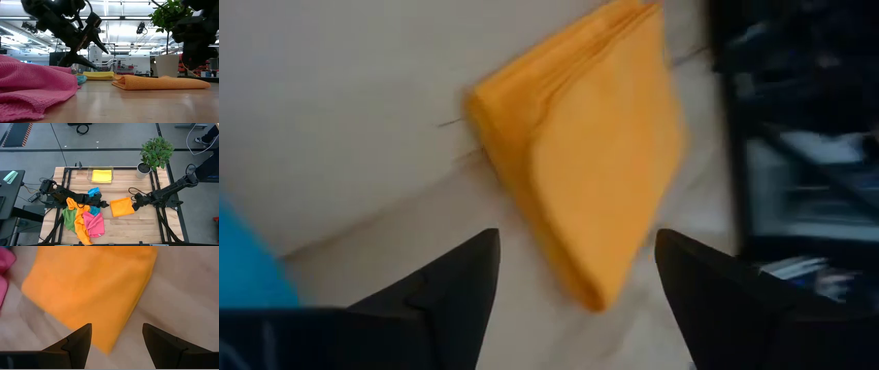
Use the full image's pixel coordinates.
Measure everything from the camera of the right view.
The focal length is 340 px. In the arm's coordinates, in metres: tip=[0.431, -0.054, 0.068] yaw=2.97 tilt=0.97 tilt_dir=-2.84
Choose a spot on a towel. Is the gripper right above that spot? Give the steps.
Towel: pixel (579, 154)
Where the gripper would land: (457, 235)
Error right in the picture ≈ 0.070 m
Error up in the picture ≈ 0.043 m
Picture right, in the arm's axes = (cos(yaw), sin(yaw)) = (cos(2.97), sin(2.97)) = (-0.985, 0.171)
Picture up, in the arm's axes = (-sin(yaw), cos(yaw)) = (-0.171, -0.985)
Move = error right × picture right + error up × picture up = 0.070 × (-0.985, 0.171) + 0.043 × (-0.171, -0.985) = (-0.076, -0.030) m
Target = tip + move = (0.431, -0.054) + (-0.076, -0.030) = (0.355, -0.084) m
Length of the move = √((-0.076)² + (-0.030)²) = 0.082 m
Lined up (within 0.02 m)? 0.082 ≥ 0.02, so no
